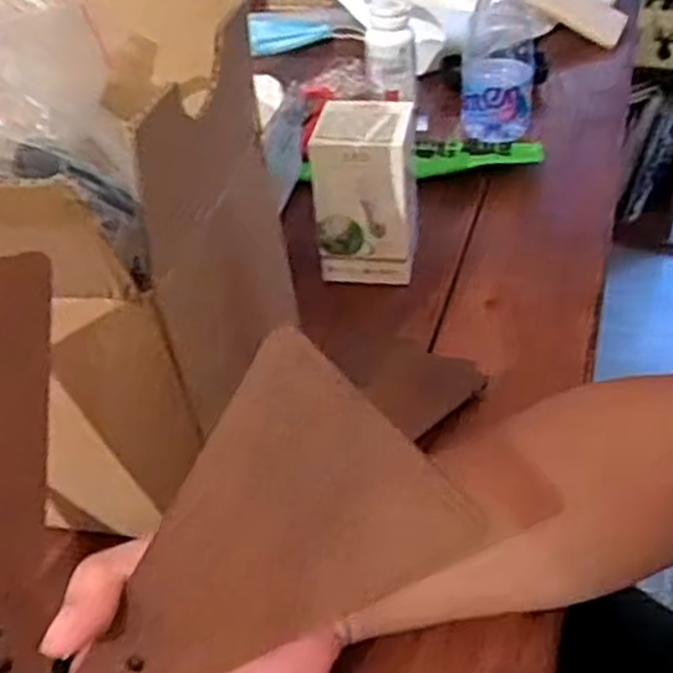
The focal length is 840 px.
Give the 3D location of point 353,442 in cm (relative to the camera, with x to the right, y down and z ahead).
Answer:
(0.6, 3.6, 28.8)

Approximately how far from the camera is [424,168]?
0.72 metres

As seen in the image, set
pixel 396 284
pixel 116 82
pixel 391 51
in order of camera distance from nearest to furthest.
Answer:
1. pixel 116 82
2. pixel 396 284
3. pixel 391 51

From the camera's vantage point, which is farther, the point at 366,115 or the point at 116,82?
the point at 366,115

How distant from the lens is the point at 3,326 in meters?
0.27

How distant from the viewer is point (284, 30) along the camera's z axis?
3.106 ft

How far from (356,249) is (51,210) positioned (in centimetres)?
33.2

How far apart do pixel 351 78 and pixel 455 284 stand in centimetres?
35.4

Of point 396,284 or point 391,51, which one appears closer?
point 396,284

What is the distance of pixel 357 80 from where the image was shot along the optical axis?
2.866 feet

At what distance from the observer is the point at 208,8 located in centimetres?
42.2

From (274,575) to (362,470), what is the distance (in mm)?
49

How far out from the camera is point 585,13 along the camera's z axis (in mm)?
924

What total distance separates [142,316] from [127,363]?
30mm

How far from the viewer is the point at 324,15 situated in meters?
0.94

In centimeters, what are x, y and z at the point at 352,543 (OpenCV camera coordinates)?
(0.6, 7.2, 29.5)

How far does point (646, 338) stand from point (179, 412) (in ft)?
4.46

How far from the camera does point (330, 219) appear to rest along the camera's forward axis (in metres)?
0.60

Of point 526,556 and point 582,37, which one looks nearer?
point 526,556

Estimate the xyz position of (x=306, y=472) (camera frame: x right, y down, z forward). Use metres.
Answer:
(-0.010, 0.046, 0.290)

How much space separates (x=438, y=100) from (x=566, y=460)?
523 mm

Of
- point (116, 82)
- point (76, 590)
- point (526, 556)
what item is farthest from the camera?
point (116, 82)

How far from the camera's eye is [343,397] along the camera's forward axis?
28.7 centimetres
